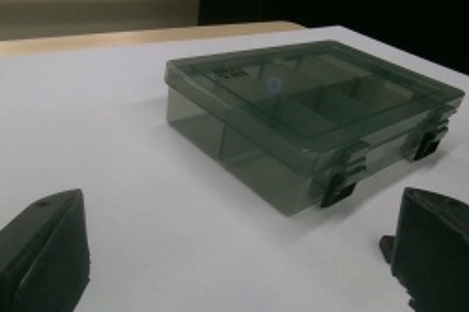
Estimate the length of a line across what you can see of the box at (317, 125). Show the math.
Physical size ≈ 19.3 cm
Edge pixels: (194, 141), (454, 108)
Apparent size = √((454 − 194)² + (141 − 108)²) = 262 px
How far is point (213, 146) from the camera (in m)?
0.267
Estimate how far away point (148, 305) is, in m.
0.174
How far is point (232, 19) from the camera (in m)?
1.402
